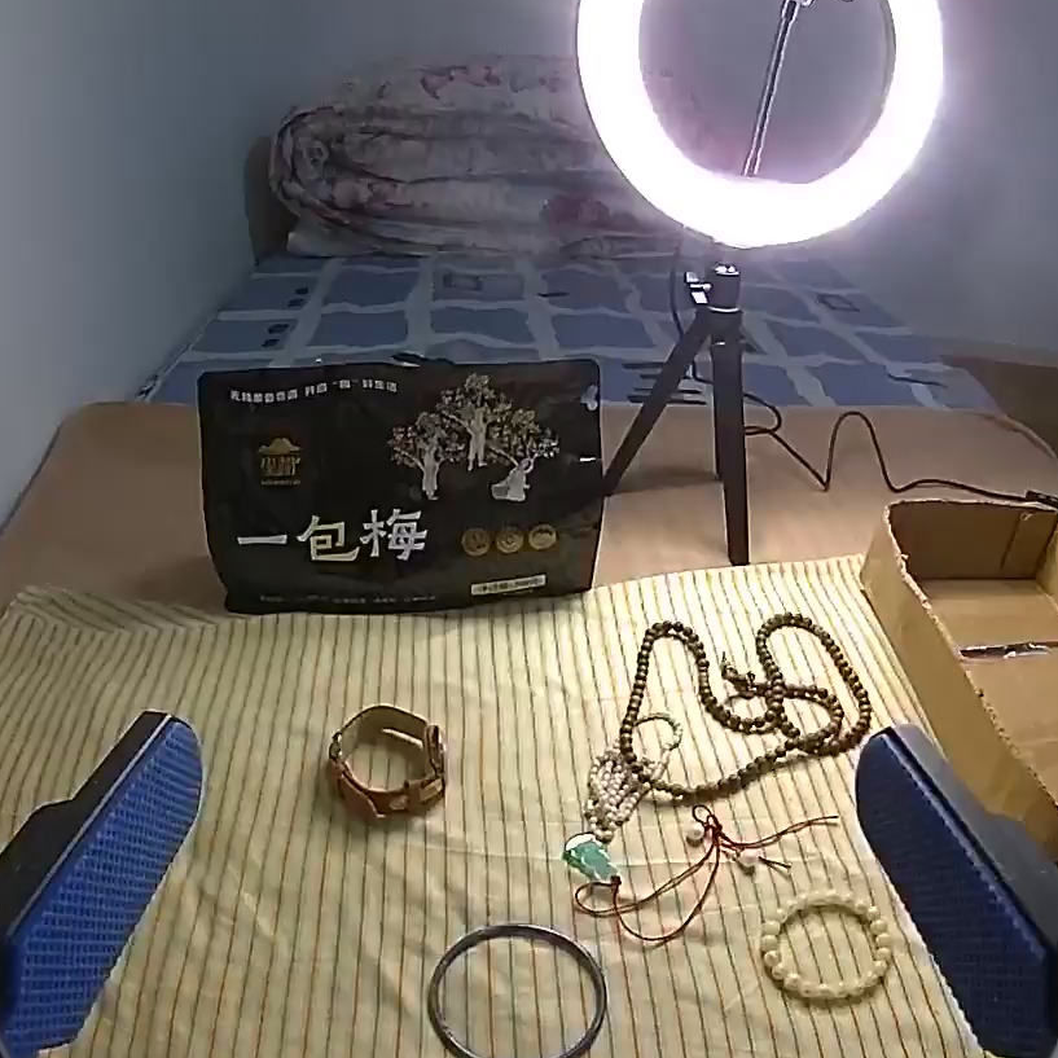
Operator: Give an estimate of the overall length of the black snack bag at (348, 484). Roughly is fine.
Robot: 9 inches
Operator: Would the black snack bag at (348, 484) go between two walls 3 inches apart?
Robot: no
